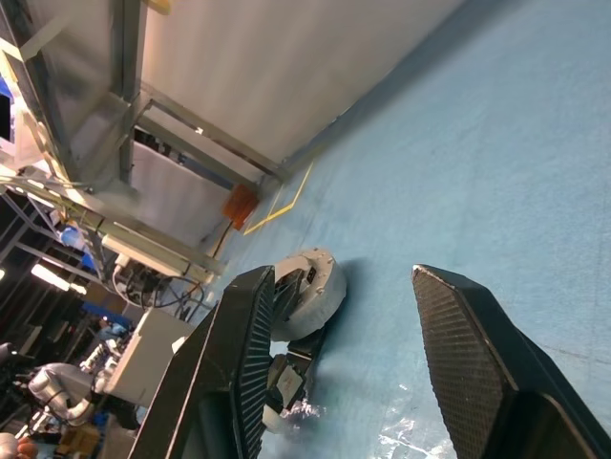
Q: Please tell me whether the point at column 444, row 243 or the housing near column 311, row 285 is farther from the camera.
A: The housing near column 311, row 285.
